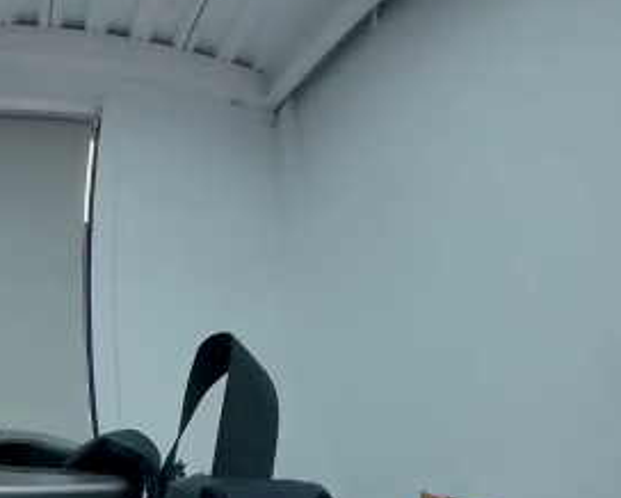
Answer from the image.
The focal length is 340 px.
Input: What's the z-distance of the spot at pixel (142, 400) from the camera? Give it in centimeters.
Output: The spot at pixel (142, 400) lies at roughly 132 cm from the camera.
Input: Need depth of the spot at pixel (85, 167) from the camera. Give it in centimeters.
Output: Measured from the camera, the spot at pixel (85, 167) is 167 cm away.
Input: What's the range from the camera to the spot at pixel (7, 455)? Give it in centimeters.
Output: The range from the camera to the spot at pixel (7, 455) is 13 cm.
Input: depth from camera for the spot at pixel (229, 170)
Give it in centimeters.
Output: The spot at pixel (229, 170) has a depth from the camera of 195 cm.
